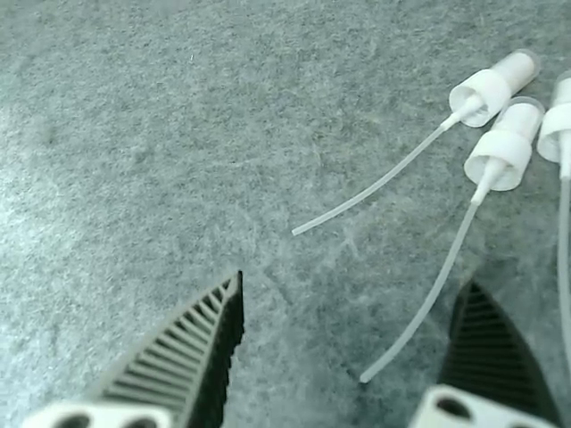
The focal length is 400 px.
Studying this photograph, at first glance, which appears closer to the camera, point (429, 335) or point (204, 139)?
point (429, 335)

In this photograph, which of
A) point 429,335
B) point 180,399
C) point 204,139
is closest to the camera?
point 180,399

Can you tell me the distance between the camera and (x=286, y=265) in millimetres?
167

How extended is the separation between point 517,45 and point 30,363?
259mm

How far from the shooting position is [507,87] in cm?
16.3

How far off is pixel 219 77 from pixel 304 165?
7.8cm

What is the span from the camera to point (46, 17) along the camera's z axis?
11.26 inches

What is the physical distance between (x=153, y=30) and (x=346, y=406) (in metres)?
0.24

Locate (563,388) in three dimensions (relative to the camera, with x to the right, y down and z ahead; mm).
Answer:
(90, 55, 129)

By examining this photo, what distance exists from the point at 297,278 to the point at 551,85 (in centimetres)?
13.7

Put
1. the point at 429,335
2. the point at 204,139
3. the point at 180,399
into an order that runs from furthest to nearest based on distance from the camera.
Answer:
the point at 204,139, the point at 429,335, the point at 180,399

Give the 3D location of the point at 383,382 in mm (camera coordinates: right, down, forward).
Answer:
(34, 57, 141)

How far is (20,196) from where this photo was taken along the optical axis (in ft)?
0.71

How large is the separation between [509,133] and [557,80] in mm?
46

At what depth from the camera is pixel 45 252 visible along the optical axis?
0.20 metres

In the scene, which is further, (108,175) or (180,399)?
(108,175)

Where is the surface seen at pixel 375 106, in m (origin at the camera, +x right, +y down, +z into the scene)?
(0.042, -0.053, 0.189)

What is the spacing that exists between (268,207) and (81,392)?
10.8 centimetres

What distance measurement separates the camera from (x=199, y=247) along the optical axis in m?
0.18

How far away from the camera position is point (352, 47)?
0.678ft

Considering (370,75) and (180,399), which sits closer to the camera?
(180,399)

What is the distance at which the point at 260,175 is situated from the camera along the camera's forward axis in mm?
189

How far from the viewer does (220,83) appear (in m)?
0.22
